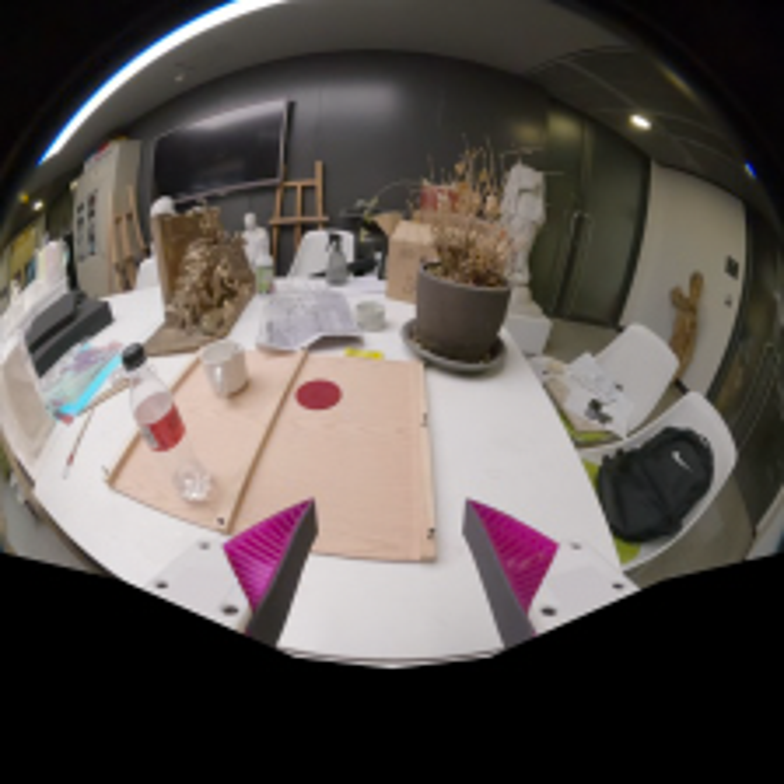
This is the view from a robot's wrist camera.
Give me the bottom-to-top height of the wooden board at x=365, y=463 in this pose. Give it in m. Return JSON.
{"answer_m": 0.020}
